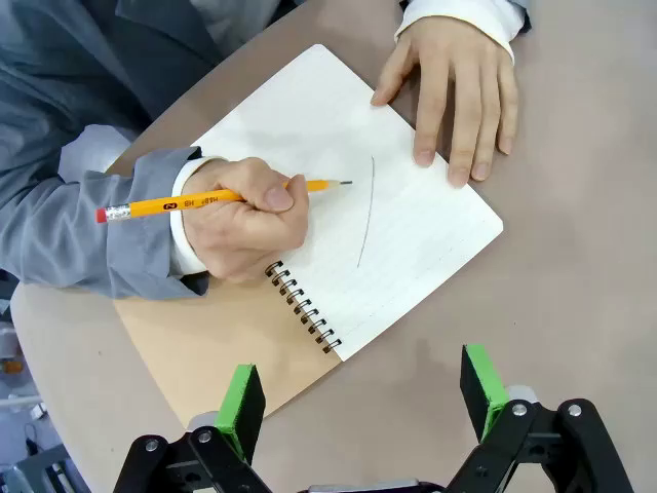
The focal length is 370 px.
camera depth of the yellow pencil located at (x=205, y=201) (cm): 19.5
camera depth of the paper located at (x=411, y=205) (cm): 24.4
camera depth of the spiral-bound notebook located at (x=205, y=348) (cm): 26.4
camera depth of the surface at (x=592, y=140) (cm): 22.3
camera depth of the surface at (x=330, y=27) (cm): 28.1
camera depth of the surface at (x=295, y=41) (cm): 28.6
